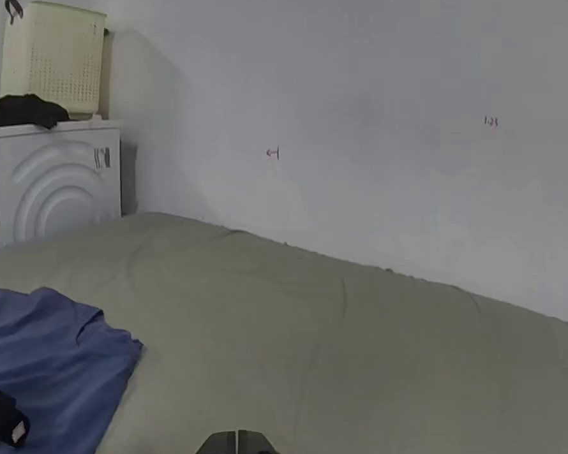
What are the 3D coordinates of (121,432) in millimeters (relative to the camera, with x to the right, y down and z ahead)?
(-175, 222, 323)

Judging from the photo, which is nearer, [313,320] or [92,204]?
[313,320]

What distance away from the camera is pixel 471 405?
0.44m

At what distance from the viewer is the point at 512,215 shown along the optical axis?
2.974ft

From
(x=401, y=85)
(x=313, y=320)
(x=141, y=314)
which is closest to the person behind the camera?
(x=141, y=314)

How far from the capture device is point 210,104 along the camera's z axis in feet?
4.11

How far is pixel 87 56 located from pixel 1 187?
2.358 ft

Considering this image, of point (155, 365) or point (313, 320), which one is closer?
point (155, 365)

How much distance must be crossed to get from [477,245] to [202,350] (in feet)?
2.73

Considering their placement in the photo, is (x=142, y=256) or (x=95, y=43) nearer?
(x=142, y=256)

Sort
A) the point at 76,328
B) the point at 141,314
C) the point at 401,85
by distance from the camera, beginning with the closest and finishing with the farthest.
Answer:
the point at 76,328, the point at 141,314, the point at 401,85

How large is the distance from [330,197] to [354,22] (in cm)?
55.2

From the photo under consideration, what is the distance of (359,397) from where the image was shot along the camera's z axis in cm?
44.5

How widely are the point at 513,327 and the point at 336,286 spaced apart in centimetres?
44.1

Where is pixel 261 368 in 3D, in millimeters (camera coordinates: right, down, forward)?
(-29, 197, 481)

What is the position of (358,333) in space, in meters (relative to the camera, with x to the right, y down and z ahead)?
(0.137, 0.185, 0.621)

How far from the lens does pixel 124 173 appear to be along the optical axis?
1502mm

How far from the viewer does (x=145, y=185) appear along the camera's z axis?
1.46m

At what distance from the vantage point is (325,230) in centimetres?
115.7

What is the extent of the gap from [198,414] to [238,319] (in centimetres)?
24.4

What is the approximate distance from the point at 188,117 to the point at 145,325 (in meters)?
0.96

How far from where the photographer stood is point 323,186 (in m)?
1.14

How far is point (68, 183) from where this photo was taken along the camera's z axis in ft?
3.59
